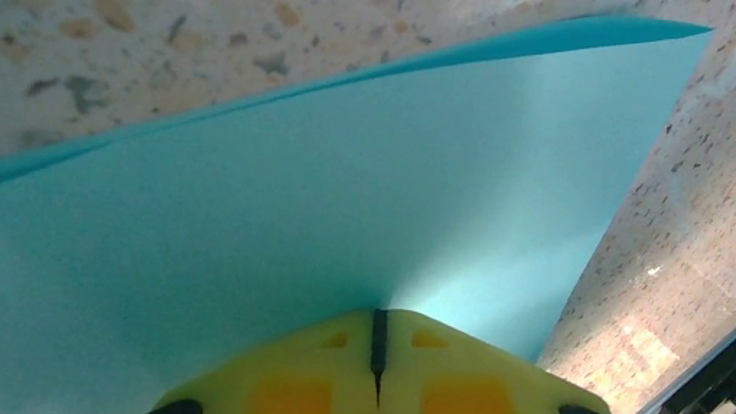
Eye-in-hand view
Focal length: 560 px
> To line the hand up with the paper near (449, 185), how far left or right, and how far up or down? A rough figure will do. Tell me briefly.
It needs 10 millimeters to the right and 29 millimeters up.
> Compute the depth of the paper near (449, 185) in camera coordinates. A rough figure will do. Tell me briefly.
Around 82 millimeters.
